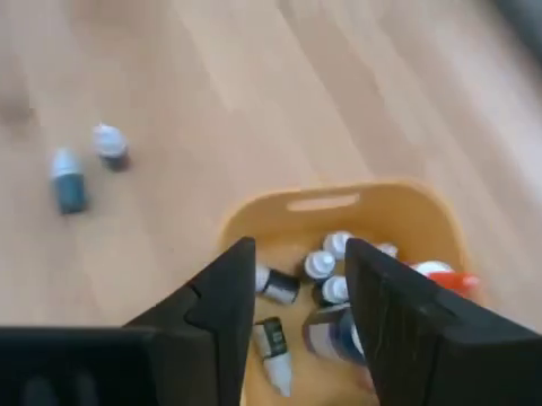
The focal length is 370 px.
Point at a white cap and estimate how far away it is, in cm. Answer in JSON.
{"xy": [321, 261], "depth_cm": 23.7}
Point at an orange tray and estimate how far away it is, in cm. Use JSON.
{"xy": [391, 212], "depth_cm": 24.3}
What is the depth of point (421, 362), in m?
0.067
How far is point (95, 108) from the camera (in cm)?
28.8
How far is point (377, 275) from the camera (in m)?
0.084
